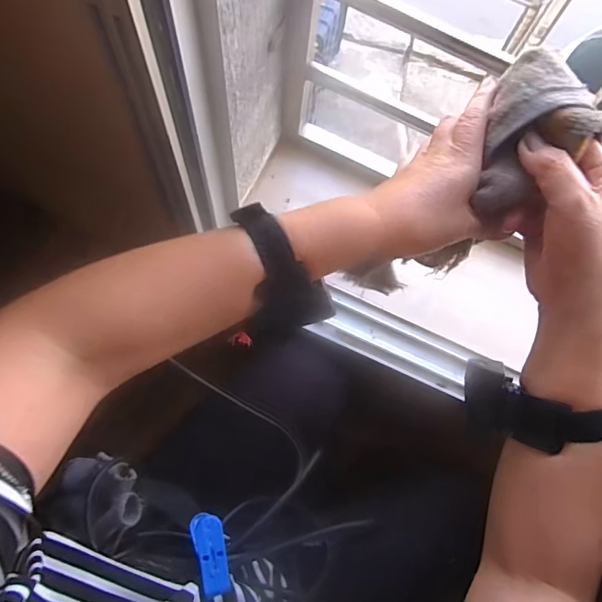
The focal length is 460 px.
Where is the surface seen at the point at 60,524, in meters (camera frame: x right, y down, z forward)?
(-0.225, 0.211, 0.427)

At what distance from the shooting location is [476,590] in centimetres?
32.9

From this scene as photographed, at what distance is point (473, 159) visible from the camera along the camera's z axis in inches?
12.77

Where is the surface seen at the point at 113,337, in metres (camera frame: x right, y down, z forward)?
(-0.104, 0.022, 0.261)

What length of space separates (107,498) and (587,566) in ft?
1.242

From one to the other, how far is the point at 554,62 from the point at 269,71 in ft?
1.046

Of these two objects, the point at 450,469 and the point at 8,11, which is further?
the point at 8,11

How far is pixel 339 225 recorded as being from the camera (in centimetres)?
29.3

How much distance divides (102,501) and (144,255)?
24.1cm

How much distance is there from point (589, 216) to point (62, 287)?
0.313 m

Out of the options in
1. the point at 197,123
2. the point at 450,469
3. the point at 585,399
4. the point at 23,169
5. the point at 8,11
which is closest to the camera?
the point at 585,399

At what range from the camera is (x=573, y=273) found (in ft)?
0.974

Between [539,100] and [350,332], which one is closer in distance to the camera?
[539,100]

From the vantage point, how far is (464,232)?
328 millimetres

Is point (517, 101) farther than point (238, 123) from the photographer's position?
No

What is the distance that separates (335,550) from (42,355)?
0.406 meters

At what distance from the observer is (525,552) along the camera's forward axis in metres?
0.303

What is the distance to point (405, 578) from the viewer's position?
0.476 meters

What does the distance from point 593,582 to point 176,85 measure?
447 millimetres

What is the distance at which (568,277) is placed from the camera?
0.300 m

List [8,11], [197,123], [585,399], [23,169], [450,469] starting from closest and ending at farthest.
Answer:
[585,399], [197,123], [450,469], [8,11], [23,169]

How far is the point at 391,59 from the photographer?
7.853 ft

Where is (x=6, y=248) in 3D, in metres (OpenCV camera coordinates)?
(-0.389, -0.066, 0.640)
